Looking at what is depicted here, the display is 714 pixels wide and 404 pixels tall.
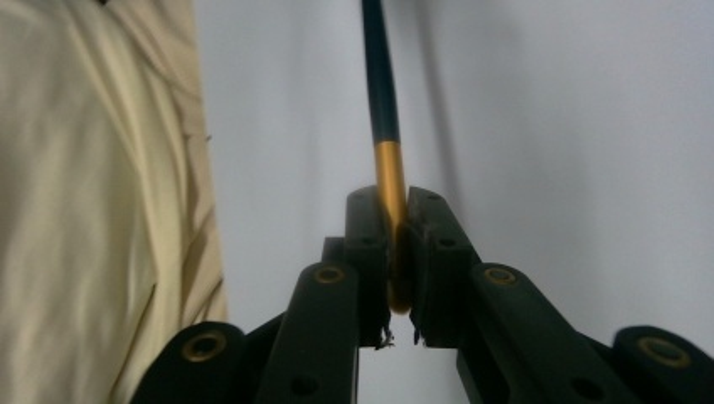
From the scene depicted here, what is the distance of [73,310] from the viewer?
0.694 ft

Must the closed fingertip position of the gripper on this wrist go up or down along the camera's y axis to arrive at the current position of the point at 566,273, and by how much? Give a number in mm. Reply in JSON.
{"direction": "down", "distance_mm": 28}

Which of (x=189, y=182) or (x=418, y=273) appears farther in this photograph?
(x=189, y=182)

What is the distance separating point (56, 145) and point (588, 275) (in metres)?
0.312

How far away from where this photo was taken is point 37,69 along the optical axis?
0.232 m

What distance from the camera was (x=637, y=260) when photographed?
0.603 ft

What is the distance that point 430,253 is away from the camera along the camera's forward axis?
76mm

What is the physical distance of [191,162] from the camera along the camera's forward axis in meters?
0.259

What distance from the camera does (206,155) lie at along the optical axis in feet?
0.846

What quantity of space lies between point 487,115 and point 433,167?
0.132ft

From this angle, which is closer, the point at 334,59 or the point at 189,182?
the point at 334,59

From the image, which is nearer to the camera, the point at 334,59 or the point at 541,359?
the point at 541,359

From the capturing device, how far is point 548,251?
18.9cm

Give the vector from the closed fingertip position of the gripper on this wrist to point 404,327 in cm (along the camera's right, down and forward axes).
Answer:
(1.7, 5.8, 8.1)

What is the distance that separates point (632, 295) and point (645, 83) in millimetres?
110

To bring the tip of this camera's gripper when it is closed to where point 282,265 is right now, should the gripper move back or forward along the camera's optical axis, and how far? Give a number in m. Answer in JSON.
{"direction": "forward", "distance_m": 0.090}

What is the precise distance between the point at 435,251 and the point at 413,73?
0.497 feet

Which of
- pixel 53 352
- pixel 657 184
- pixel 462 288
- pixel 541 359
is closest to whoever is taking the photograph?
pixel 541 359

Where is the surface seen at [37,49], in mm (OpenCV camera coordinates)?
(-207, -100, 237)

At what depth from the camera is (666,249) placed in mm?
183

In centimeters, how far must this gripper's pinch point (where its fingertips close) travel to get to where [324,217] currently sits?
9.3

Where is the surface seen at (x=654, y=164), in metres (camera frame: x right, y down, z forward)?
(0.153, -0.020, 0.186)

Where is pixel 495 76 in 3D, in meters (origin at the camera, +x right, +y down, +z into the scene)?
(0.076, -0.068, 0.197)

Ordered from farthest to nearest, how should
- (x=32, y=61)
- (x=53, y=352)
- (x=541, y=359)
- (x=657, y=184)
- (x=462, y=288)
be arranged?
(x=32, y=61) → (x=53, y=352) → (x=657, y=184) → (x=462, y=288) → (x=541, y=359)

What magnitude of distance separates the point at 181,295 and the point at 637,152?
28.4 centimetres

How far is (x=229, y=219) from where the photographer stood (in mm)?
207

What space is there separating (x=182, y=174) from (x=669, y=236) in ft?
0.952
